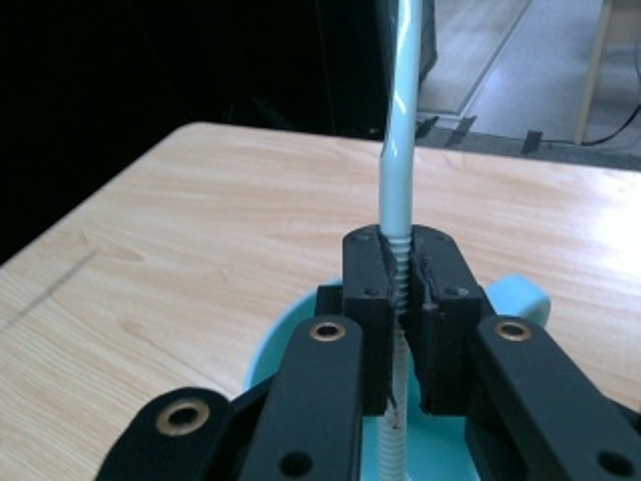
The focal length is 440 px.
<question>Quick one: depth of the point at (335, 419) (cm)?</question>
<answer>5.4 cm</answer>
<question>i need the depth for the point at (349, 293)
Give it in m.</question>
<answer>0.077 m</answer>
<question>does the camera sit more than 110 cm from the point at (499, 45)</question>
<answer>yes</answer>
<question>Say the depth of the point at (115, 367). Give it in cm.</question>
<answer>28.8 cm</answer>
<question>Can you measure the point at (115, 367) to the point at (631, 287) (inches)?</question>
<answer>12.6 in</answer>
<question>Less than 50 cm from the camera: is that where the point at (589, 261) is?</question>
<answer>yes</answer>
